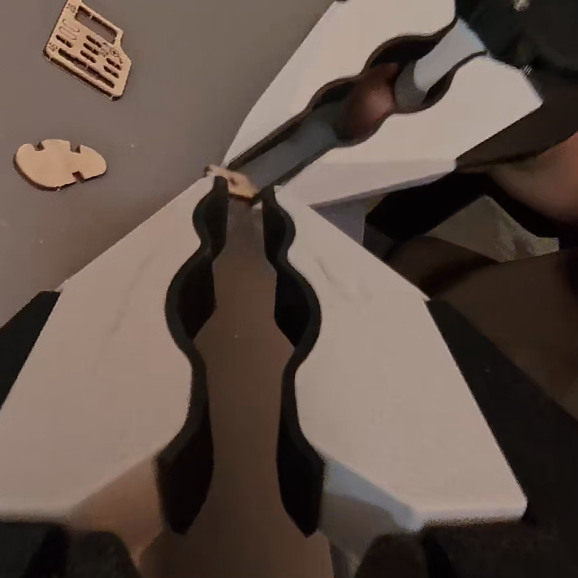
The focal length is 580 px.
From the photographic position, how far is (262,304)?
209 mm

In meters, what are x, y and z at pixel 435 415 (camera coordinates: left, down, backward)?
(-0.018, 0.016, -0.078)

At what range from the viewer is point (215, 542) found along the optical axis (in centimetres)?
16.0

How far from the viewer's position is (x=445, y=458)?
73mm

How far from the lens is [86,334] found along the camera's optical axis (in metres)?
0.086

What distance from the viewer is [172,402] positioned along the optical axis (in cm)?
7.7

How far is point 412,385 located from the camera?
0.269ft

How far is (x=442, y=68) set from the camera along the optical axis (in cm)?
21.6

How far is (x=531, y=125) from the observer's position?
190 millimetres

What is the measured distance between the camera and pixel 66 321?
0.088m
